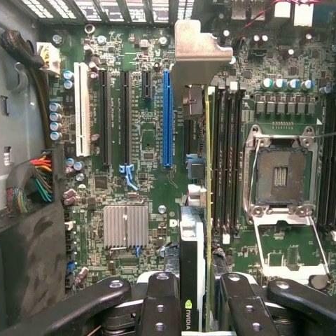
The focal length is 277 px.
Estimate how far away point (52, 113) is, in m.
0.260
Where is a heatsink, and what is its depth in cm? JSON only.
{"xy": [125, 226], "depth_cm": 27.9}
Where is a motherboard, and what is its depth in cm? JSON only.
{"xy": [138, 139], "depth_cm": 27.4}
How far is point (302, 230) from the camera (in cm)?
29.4
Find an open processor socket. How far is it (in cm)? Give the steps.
Location: (281, 176)
Edge pixels: (244, 207), (314, 201)
Size in pixels = sqrt((314 - 244)^2 + (207 - 201)^2) = 70 px
Physical size ≈ 7.6 cm
Depth = focal length * physical size / size in pixels = 277 * 7.6 / 70 = 30.1 cm
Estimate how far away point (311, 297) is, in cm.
9.0
